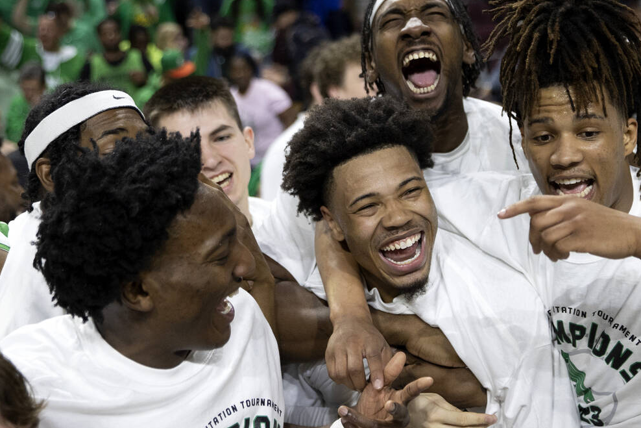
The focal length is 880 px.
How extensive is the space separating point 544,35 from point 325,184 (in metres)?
0.92

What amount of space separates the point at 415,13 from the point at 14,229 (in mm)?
1833

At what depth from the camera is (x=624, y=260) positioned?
2.85 metres

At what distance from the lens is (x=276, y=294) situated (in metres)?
3.35

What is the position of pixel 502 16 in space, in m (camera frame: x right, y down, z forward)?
(0.69, -0.75, 3.35)

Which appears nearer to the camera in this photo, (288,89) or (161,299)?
(161,299)

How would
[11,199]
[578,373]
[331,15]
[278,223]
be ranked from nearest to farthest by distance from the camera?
[578,373], [278,223], [11,199], [331,15]

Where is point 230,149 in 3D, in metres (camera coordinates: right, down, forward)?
(-0.40, -0.29, 3.96)

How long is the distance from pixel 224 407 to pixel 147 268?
1.59 ft

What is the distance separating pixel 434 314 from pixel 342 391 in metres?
0.53

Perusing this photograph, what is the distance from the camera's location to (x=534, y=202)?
2324 mm

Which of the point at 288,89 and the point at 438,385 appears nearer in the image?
the point at 438,385

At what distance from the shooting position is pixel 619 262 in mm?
2856

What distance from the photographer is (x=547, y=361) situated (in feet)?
9.45

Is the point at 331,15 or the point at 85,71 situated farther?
the point at 331,15

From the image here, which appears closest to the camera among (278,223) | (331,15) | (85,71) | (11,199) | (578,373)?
(578,373)

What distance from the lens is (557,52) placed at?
9.51 ft

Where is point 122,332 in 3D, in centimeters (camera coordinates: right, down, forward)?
(-56, 33, 249)

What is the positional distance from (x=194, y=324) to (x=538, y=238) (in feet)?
3.20

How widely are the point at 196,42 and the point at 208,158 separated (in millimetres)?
6239

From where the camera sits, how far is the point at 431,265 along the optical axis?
3123 mm

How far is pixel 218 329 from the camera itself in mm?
2545

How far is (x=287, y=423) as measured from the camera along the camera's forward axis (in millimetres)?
3152
